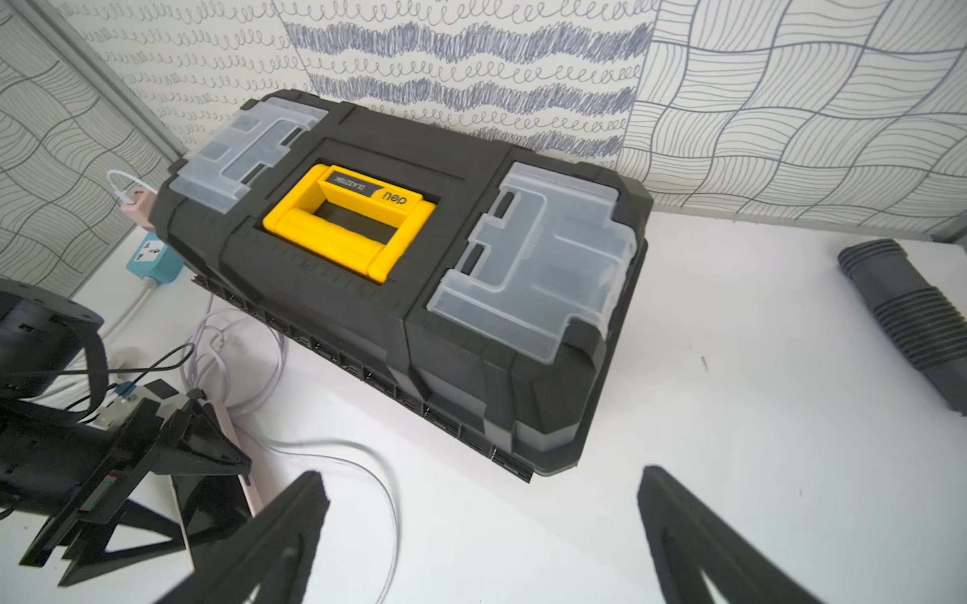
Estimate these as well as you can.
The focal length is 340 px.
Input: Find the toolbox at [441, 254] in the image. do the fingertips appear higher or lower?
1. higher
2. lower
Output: 2
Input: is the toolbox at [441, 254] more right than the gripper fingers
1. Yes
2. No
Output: 2
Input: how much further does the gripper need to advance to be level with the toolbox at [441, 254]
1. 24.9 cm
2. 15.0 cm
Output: 2
